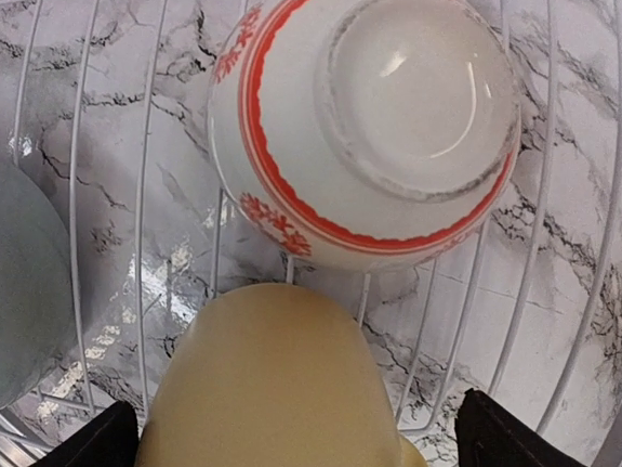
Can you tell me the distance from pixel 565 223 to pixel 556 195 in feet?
0.060

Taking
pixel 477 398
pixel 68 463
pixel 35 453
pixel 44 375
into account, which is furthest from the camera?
pixel 35 453

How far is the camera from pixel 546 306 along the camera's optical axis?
18.9 centimetres

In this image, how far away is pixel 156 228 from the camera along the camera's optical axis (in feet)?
0.510

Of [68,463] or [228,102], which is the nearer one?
[68,463]

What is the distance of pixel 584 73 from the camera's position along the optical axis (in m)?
0.166

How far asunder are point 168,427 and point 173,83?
133 mm

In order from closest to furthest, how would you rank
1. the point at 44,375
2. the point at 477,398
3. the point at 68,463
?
the point at 68,463 < the point at 477,398 < the point at 44,375

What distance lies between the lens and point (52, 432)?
16.8cm

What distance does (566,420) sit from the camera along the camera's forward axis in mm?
214

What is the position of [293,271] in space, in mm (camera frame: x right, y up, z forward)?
(-8, -17, 166)

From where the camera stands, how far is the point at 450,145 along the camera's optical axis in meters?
0.077

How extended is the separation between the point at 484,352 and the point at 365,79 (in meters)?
0.174

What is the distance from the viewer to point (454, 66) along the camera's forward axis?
2.94 inches

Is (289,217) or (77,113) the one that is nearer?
(289,217)

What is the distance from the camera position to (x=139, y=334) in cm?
16.2

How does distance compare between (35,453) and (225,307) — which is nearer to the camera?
(225,307)

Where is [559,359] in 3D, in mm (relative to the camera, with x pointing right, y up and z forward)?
(165, -81, 199)

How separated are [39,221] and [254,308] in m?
0.091

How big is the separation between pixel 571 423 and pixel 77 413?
34.4 cm

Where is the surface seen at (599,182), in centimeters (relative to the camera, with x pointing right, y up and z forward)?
(17.6, 3.1, 17.9)

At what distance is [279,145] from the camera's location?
3.46 inches

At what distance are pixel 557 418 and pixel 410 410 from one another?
13.4 centimetres
